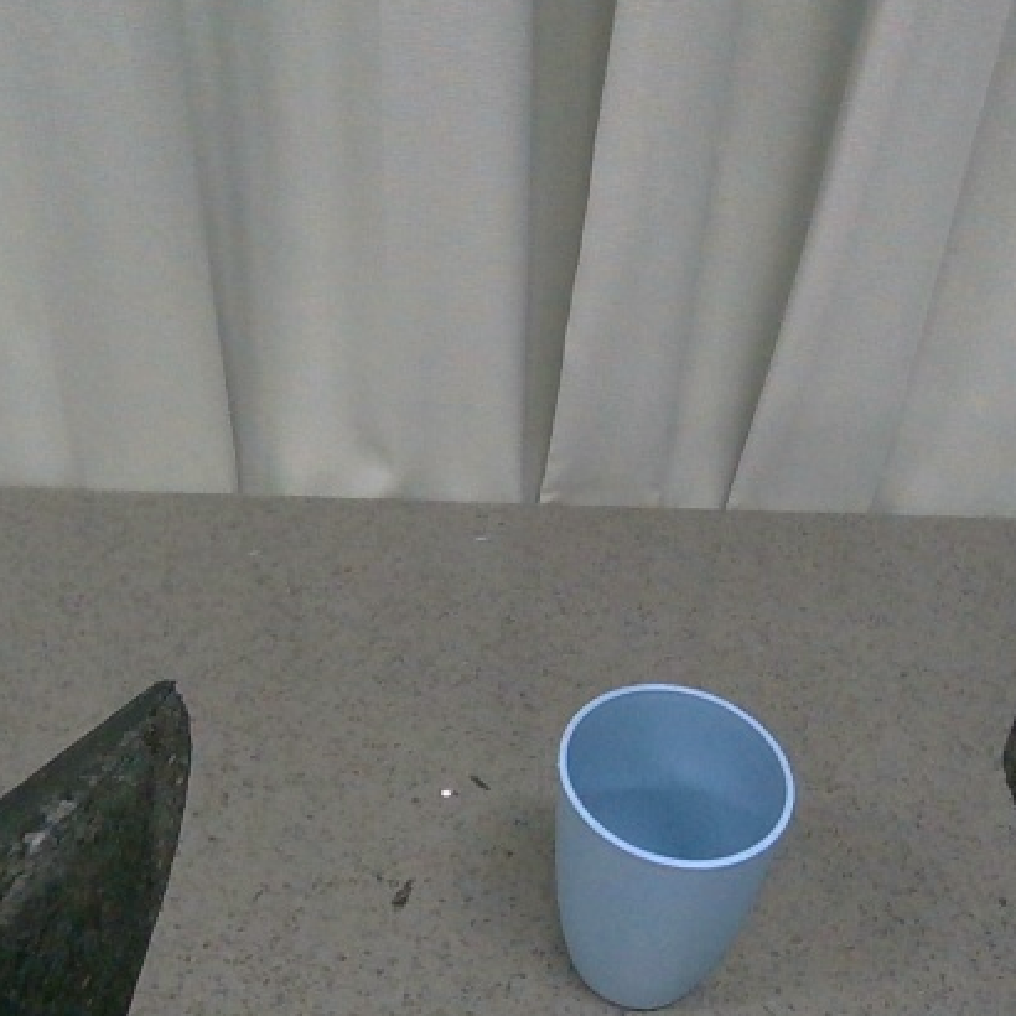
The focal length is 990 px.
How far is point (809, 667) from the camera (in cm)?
53.8
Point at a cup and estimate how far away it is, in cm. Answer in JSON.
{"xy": [675, 801], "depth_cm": 38.1}
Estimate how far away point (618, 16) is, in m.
0.50
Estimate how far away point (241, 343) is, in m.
0.62
